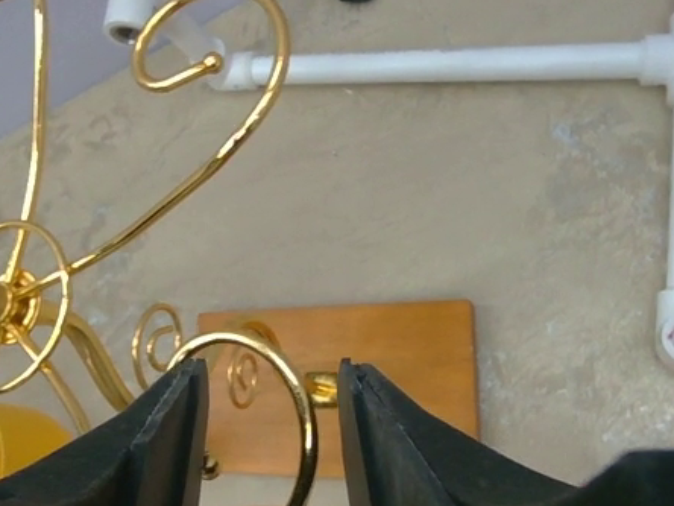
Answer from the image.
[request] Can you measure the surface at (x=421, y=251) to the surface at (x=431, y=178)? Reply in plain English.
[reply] Somewhere around 2.3 inches.
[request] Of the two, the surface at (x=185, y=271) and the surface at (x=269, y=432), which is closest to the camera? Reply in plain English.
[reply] The surface at (x=269, y=432) is closest.
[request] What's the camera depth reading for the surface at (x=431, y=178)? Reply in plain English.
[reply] Somewhere near 20.1 inches.
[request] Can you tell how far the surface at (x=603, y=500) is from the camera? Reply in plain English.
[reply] Somewhere near 1.7 inches.
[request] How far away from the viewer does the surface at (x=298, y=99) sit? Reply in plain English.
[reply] I'd estimate 22.3 inches.
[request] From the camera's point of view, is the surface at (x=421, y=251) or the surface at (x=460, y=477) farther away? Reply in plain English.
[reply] the surface at (x=421, y=251)
